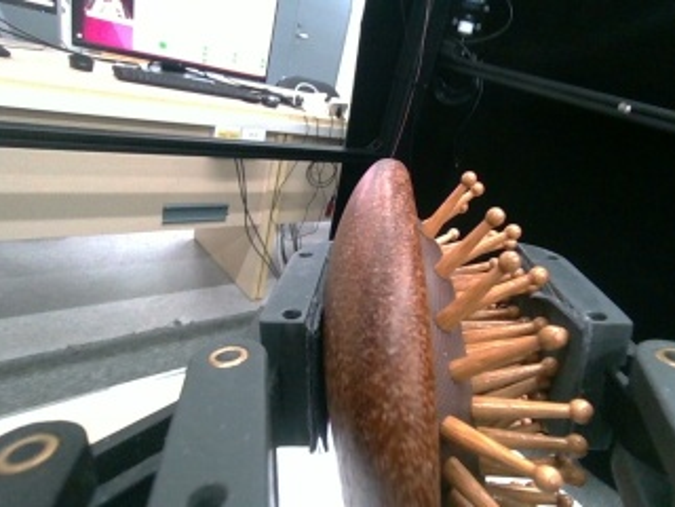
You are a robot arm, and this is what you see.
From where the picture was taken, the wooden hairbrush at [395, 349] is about 7 centimeters away.
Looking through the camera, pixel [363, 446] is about 7 centimeters away.
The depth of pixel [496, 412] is 8 centimeters.
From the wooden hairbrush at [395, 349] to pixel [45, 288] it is 182 centimeters.
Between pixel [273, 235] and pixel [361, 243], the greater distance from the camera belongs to pixel [273, 235].
